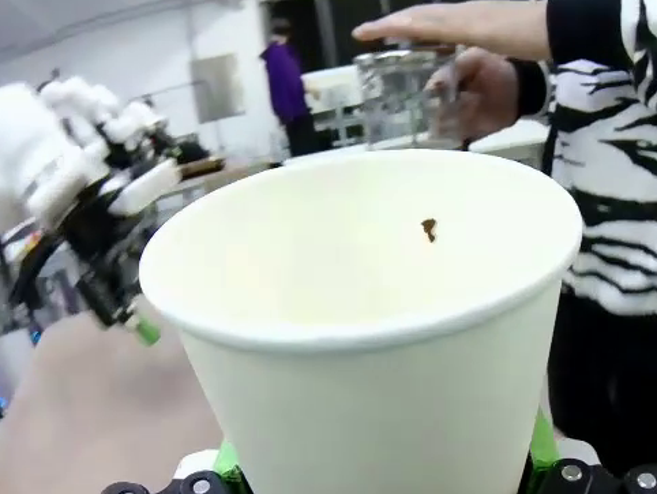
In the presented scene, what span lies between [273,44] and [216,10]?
219.4 cm

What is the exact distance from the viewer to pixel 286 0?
18.340 ft

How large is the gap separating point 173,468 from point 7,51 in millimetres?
6260

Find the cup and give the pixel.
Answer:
(364, 350)

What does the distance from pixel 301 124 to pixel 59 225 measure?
3.707 metres

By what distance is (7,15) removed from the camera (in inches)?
137.74

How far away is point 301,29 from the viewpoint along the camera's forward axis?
5729 mm

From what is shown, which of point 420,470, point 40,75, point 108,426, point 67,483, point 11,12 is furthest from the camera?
point 40,75

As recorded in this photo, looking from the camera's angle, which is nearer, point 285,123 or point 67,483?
point 67,483

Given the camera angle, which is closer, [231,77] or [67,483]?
[67,483]

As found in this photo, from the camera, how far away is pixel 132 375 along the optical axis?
0.618 meters

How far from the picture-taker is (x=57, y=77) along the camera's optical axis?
5142mm

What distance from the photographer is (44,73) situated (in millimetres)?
5086

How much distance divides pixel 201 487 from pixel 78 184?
1.456 ft

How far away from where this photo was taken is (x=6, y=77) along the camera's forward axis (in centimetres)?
494.9

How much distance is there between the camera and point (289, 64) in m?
3.887

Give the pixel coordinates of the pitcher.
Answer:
(401,92)

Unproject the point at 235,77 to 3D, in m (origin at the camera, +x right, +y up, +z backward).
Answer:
(-1.132, 2.042, -5.667)

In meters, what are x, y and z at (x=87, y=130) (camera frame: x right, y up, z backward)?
(-1.317, 0.648, -2.449)
